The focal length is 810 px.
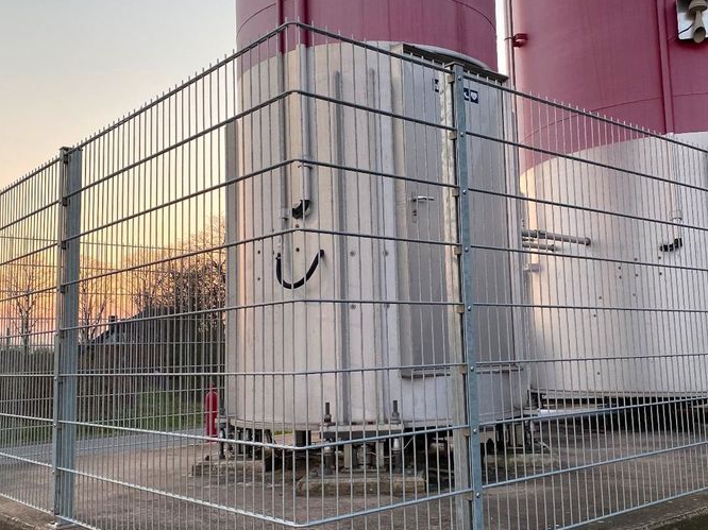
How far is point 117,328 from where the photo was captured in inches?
172

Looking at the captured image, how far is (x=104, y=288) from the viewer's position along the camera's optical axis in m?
4.46

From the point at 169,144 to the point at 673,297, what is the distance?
10.1ft

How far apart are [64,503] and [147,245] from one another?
64.8 inches

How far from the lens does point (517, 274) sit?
454cm

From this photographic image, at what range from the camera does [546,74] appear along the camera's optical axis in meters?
10.7

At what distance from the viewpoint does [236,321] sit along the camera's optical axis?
11.8ft

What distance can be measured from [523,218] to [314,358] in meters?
2.06

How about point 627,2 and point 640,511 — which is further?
point 627,2

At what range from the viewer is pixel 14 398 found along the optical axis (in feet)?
17.6

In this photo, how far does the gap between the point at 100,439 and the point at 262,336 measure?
1.65 meters

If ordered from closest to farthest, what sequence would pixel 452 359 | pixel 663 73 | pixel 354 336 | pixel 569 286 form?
1. pixel 452 359
2. pixel 569 286
3. pixel 354 336
4. pixel 663 73

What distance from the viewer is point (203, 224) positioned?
3742 mm

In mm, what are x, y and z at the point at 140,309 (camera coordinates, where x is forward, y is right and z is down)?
(4187, -1082, 226)

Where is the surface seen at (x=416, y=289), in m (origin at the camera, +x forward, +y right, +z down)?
(5.38, 0.41, 0.16)

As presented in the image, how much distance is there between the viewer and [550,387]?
4.09 meters

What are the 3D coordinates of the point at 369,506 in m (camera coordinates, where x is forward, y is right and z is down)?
(4.77, 0.09, 1.41)

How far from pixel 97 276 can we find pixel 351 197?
2.26m

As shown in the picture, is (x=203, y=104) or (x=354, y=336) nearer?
(x=203, y=104)

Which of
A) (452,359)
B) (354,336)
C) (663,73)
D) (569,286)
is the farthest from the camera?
(663,73)

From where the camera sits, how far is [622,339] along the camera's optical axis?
14.9 ft

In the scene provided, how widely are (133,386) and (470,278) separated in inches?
70.4

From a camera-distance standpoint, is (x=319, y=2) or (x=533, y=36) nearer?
(x=319, y=2)
